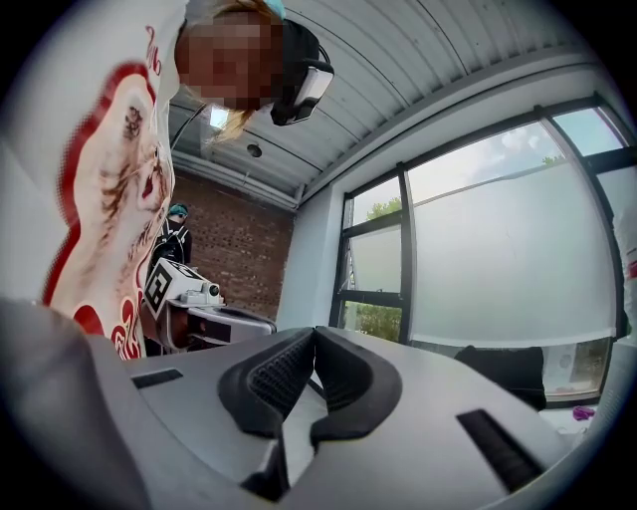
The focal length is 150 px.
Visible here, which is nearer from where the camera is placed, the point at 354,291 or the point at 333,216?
the point at 354,291

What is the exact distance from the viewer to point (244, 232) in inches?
101.96

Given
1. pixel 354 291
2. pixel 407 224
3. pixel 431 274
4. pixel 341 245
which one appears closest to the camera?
pixel 431 274

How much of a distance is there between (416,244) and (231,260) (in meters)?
2.725

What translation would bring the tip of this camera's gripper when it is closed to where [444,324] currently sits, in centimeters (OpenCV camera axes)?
(97.1, 51.1, 79.9)

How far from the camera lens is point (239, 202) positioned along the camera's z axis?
8.537ft

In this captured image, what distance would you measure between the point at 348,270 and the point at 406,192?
1.228 meters

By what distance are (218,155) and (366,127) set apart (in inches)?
101.73

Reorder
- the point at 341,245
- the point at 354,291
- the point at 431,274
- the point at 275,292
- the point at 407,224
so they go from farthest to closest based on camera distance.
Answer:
the point at 275,292, the point at 341,245, the point at 354,291, the point at 407,224, the point at 431,274

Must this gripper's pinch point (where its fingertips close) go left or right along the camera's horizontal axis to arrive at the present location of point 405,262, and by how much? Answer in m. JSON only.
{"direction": "right", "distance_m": 0.810}

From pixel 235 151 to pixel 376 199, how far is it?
8.228 feet

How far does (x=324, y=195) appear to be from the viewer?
2.446m

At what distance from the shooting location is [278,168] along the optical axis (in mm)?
2530

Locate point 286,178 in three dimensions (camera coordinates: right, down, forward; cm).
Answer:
(-70.5, -147.9, 278.4)

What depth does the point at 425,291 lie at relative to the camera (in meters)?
1.129

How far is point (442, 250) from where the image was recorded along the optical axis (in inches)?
42.50

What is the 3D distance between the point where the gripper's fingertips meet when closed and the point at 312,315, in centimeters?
184.5

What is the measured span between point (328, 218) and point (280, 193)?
1158mm

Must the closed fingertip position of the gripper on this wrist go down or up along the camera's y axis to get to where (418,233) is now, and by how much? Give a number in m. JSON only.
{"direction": "up", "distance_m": 0.238}

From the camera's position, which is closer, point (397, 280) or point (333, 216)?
point (397, 280)

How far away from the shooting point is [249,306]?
7.970 feet

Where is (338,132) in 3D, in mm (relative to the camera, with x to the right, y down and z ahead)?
(248, -1671, 1759)

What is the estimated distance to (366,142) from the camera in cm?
161.9

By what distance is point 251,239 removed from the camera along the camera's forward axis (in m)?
2.649

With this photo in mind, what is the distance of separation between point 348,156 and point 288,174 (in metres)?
1.312

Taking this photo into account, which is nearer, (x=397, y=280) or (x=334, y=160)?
(x=397, y=280)

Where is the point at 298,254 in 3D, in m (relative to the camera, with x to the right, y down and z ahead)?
(-0.415, 0.040, 2.657)
